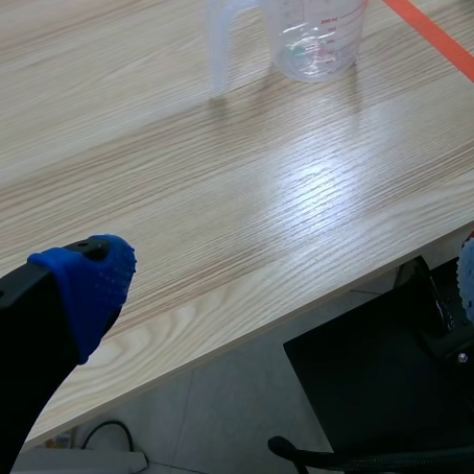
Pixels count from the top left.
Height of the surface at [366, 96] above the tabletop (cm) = 0.0
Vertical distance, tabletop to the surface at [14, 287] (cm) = 18.6
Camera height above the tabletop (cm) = 25.3
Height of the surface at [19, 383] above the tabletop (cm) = 18.0
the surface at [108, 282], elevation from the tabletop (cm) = 16.6
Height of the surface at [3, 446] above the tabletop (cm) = 17.9
